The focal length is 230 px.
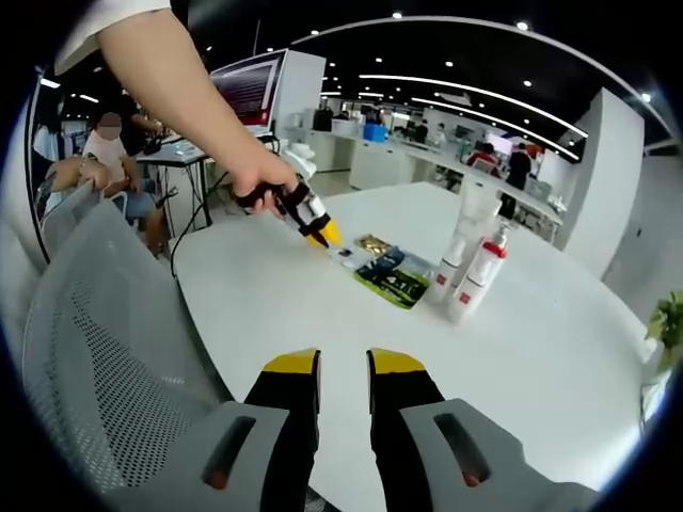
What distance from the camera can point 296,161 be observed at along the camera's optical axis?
347 mm

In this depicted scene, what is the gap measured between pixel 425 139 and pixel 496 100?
221.9cm

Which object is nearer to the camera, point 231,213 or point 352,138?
point 231,213

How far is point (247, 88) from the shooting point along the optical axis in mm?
446

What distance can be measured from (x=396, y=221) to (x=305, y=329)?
1.348 feet

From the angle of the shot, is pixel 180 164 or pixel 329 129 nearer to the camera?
pixel 180 164

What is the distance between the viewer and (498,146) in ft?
11.282

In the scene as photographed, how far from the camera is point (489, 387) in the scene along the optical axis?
205mm

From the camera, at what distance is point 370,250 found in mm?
445

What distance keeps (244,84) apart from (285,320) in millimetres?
604

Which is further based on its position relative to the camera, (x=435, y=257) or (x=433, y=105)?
(x=433, y=105)

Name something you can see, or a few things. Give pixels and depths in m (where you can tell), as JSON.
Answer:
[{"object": "round white table", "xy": [555, 352]}, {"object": "tall white tube", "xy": [467, 237], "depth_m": 0.285}, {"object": "red collar", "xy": [494, 250], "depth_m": 0.254}, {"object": "monitor", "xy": [245, 85], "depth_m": 0.445}, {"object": "grey mesh chair", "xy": [96, 352]}, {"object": "sachets", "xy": [393, 273], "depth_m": 0.384}]

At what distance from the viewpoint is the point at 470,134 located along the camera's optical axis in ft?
14.113

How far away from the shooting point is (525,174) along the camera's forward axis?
9.226ft

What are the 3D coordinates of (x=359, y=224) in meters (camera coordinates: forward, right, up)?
(0.538, 0.037, 0.065)

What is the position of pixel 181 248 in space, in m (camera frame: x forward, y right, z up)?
(0.361, -0.318, 0.007)

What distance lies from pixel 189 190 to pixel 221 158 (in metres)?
1.478

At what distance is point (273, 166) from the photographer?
0.296 meters
